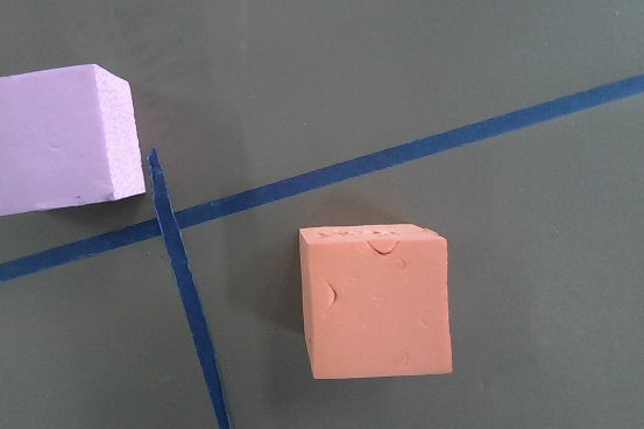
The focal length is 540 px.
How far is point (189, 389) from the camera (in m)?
0.29
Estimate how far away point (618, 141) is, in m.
0.29
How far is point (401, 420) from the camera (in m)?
0.29
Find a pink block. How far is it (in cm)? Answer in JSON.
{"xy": [50, 141], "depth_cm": 23.1}
